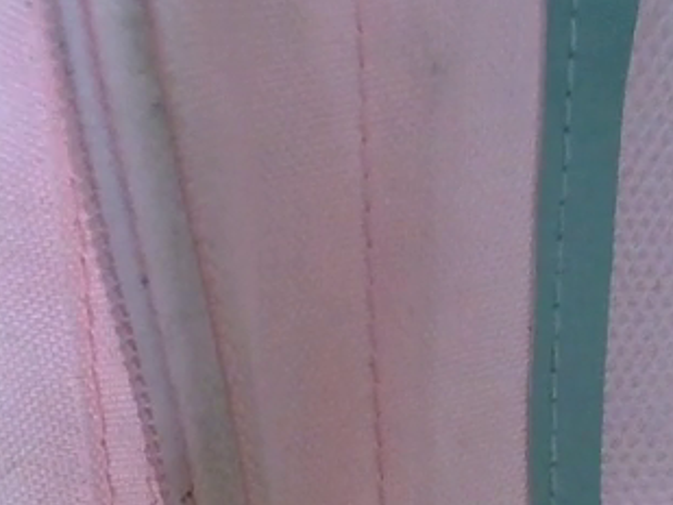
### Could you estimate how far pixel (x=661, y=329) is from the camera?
3.9 inches

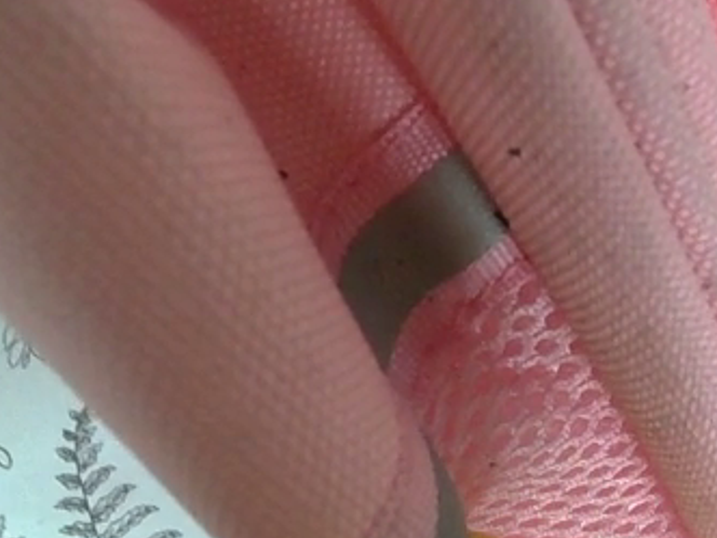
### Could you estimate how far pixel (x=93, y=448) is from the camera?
6.1 inches

